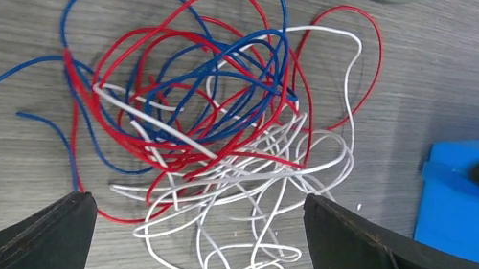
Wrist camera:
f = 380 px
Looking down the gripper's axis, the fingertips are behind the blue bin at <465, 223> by 6.2 centimeters.
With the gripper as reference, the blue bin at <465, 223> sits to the right.
